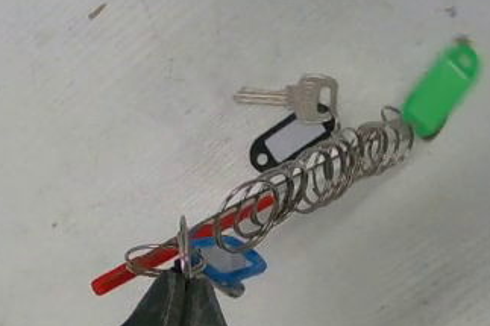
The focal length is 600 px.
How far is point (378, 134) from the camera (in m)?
0.297
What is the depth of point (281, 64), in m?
0.309
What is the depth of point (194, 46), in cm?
32.0
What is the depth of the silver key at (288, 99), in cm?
31.2
